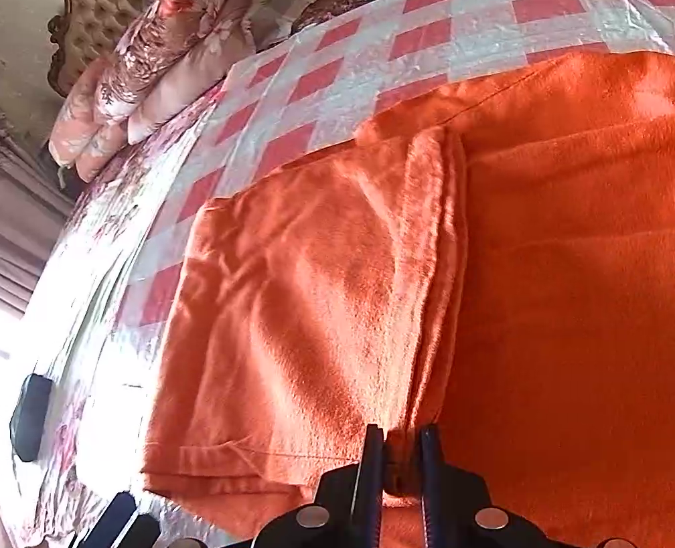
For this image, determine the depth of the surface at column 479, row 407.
about 133mm
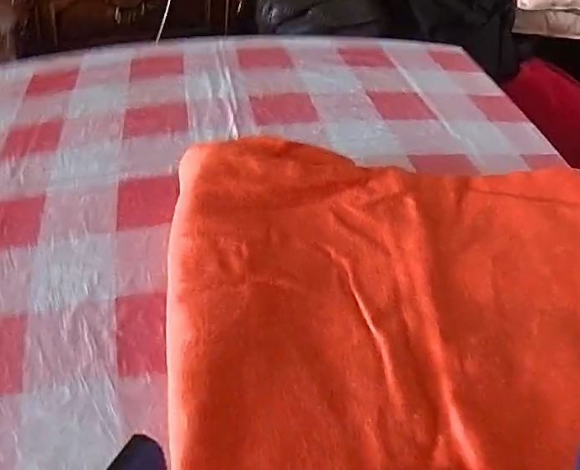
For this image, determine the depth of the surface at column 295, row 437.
about 218mm
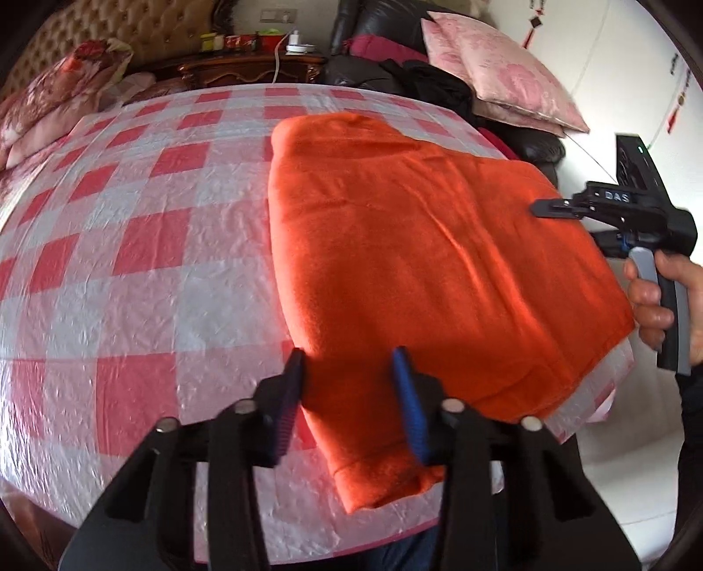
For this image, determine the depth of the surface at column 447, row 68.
about 632mm
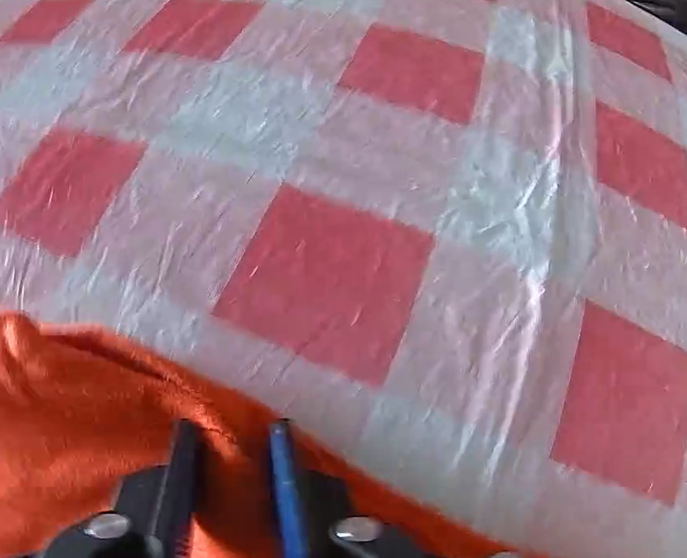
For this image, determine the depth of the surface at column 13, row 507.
about 104mm
